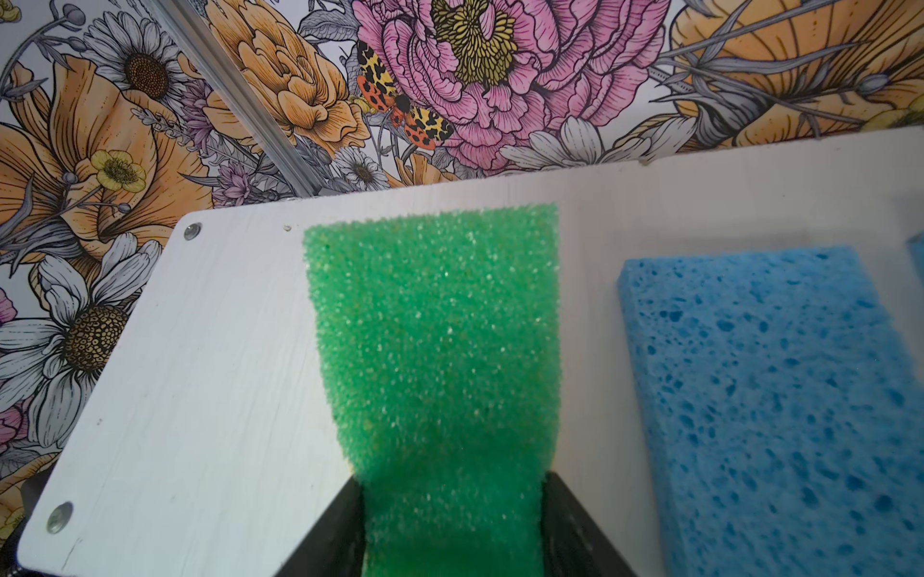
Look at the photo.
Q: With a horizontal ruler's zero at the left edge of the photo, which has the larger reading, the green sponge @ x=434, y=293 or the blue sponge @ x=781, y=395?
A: the blue sponge
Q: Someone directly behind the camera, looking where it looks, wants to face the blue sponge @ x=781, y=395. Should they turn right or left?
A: right
